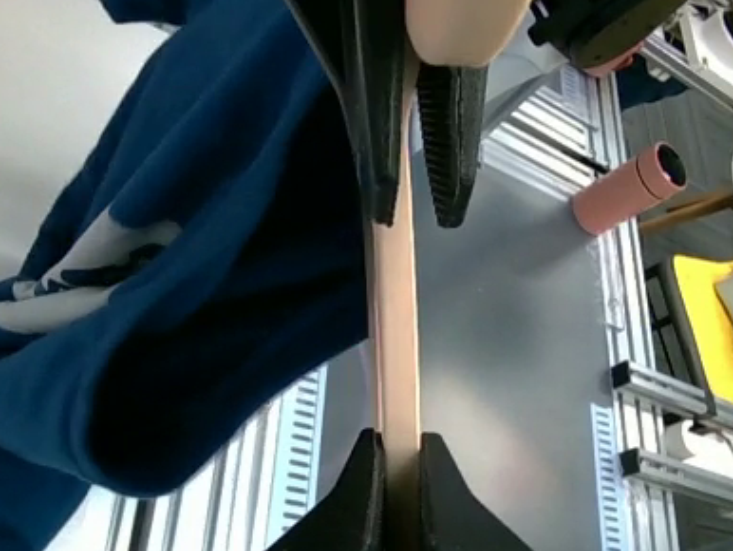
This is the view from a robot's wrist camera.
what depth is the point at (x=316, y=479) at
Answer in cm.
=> 61.0 centimeters
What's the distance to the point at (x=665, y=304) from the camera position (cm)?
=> 172.2 centimeters
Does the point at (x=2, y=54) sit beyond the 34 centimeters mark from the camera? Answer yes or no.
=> yes
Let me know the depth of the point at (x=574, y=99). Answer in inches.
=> 43.1 inches
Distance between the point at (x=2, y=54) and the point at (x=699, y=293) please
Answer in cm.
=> 156.0 centimeters
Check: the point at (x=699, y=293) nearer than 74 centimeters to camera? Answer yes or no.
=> no
